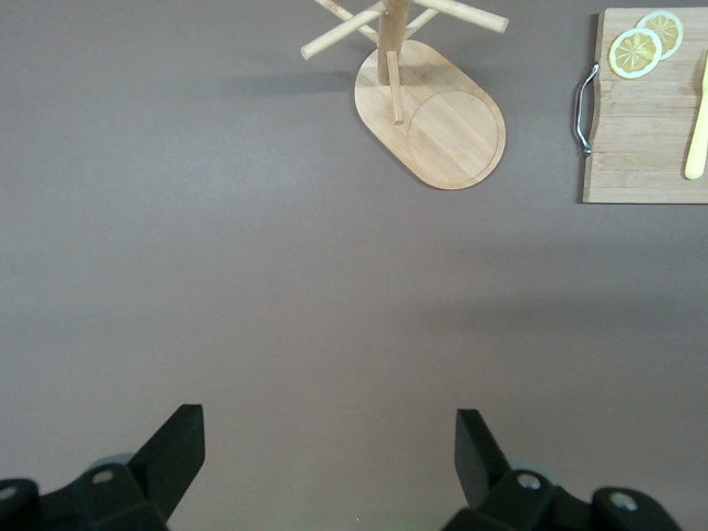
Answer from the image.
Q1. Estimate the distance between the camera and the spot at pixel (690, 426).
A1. 62.6 cm

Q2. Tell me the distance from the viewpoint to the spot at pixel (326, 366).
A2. 62.8 cm

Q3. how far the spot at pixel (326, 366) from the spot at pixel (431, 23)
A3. 48.8 cm

